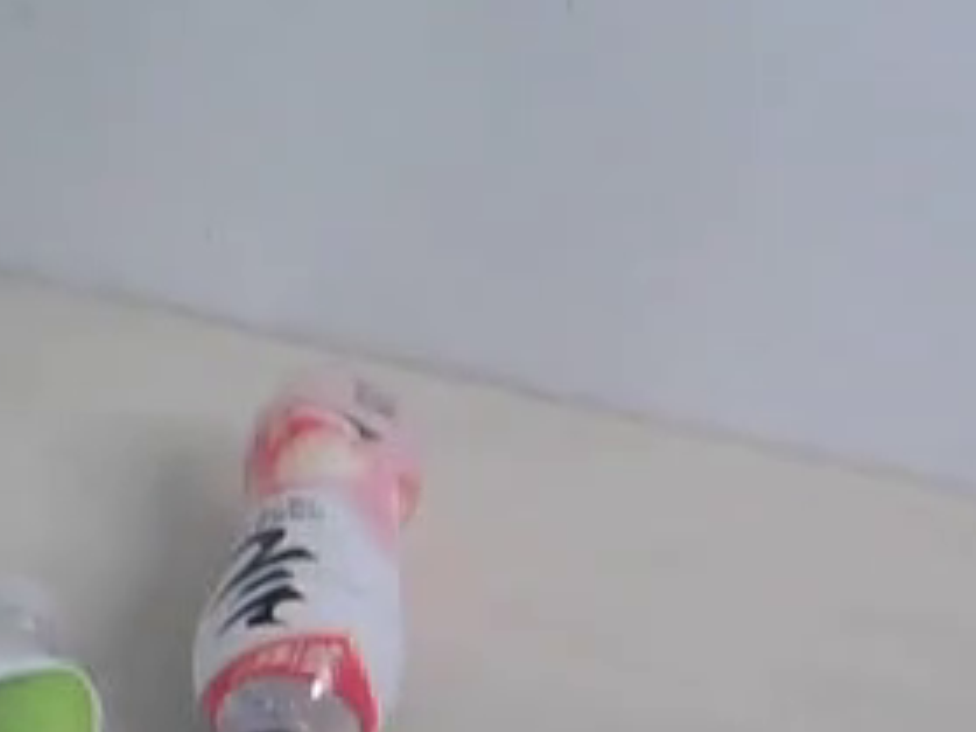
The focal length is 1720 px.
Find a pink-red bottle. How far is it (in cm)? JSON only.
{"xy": [295, 653], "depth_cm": 51.4}
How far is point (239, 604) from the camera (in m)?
0.534
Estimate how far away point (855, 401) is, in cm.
69.2
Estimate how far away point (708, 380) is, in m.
0.711
